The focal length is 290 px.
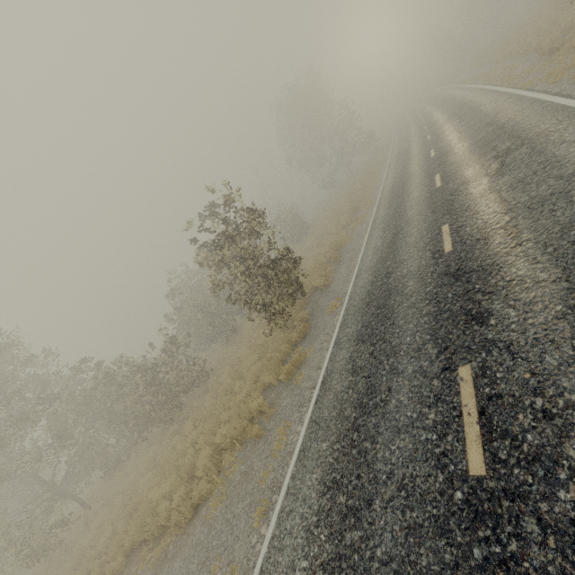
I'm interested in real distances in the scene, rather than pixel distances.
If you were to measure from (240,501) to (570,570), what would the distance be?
5.98 metres

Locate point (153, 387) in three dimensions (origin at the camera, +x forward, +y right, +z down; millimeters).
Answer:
(14617, -6829, 5093)

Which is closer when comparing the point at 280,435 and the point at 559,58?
the point at 280,435

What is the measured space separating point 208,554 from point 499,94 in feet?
66.2

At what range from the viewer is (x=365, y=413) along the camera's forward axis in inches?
200

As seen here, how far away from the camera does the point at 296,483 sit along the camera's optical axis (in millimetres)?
5227

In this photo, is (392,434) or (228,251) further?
(228,251)

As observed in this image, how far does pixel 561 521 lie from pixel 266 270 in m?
8.20

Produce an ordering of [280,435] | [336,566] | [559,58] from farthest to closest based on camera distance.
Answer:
[559,58] > [280,435] > [336,566]

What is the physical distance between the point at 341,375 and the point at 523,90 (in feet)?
45.1

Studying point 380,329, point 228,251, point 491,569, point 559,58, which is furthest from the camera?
point 559,58

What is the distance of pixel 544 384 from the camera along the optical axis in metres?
3.22

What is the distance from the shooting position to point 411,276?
730 centimetres

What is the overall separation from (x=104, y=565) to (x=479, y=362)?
14041 mm

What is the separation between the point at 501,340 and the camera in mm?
4027

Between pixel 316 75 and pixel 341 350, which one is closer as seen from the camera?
pixel 341 350

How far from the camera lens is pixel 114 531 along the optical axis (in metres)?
10.6

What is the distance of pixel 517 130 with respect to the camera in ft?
29.2

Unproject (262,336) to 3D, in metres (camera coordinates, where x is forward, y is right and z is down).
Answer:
(14.39, -1.24, 2.45)

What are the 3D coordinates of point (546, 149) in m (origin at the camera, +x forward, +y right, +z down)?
(6.82, 6.15, -3.27)

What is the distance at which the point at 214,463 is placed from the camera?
8.70 metres

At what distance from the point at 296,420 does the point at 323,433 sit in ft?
5.30

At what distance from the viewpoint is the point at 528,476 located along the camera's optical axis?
276cm
